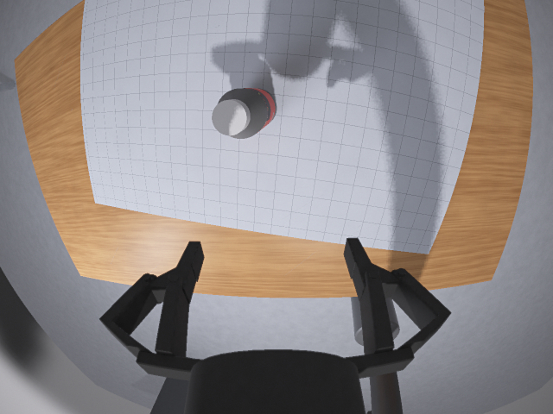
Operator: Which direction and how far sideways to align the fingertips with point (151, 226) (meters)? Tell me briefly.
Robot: About 0.209 meters left.
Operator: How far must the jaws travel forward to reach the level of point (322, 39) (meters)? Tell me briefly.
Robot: Close to 0.205 meters.
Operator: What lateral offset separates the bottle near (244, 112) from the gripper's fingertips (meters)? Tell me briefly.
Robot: Maybe 0.022 meters left.
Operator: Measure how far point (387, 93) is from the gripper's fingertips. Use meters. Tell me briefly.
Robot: roughly 0.240 meters
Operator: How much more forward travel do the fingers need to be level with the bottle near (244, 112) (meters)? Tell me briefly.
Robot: Something like 0.098 meters.
